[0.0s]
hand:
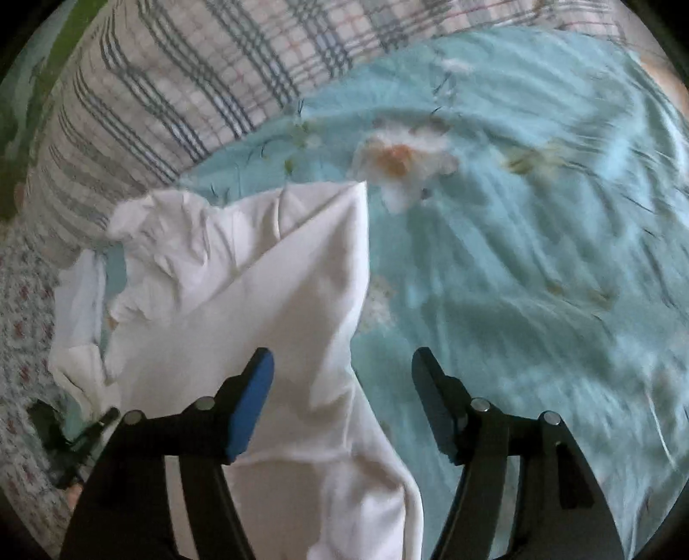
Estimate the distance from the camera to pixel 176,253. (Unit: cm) 28.8 cm
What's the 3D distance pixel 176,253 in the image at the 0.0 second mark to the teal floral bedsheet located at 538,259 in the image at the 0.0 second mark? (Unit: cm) 36.6 cm
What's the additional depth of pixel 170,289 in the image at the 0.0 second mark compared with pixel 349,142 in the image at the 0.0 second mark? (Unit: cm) 6.5 cm
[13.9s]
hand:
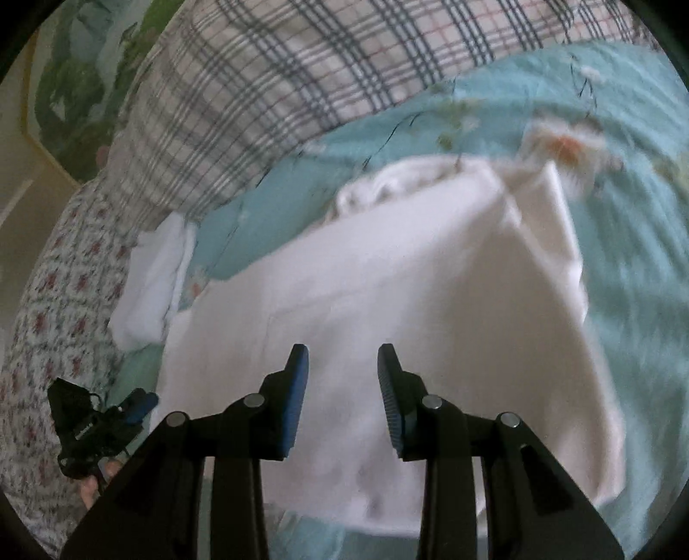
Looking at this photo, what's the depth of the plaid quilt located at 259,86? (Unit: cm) 29.4 cm
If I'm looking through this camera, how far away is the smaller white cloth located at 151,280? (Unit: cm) 49.0 cm
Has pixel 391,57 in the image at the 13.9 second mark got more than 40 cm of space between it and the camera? No
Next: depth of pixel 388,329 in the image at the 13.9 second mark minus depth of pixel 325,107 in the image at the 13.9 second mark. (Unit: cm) -13.2 cm
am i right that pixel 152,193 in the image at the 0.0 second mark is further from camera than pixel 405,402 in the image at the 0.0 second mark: Yes
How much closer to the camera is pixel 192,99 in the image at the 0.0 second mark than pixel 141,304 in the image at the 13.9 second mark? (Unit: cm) 21.4 cm
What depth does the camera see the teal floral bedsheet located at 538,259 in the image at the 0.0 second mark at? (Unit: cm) 12.5 cm
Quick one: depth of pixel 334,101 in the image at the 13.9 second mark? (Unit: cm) 30.9 cm
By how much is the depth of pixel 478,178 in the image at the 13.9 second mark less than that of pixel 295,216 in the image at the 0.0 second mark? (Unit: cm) 3.8 cm
